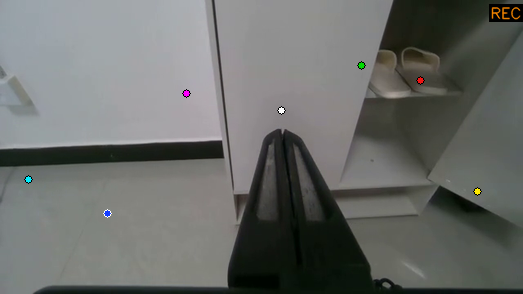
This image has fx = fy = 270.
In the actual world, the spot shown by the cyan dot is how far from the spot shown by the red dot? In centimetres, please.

127.1 centimeters

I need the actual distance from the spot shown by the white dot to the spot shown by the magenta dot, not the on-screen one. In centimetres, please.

42.7 centimeters

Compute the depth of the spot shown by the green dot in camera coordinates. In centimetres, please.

48.2 centimeters

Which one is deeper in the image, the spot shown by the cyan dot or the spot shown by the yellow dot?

the spot shown by the cyan dot

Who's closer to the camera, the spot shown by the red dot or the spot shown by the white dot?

the spot shown by the white dot

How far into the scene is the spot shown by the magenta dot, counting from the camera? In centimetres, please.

84.2 centimeters

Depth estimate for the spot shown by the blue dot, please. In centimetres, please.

84.9 centimeters

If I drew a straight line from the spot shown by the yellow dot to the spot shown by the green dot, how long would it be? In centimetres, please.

47.0 centimeters

